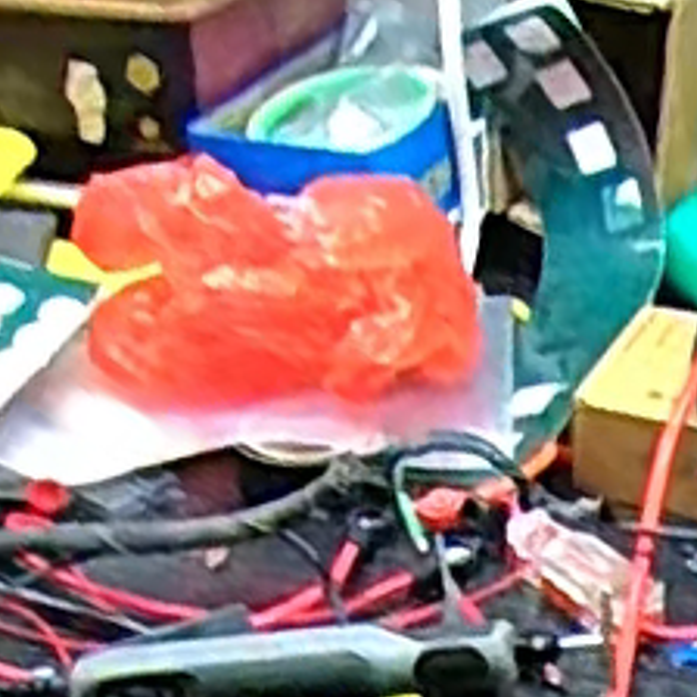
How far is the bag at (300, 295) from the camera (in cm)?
69.1
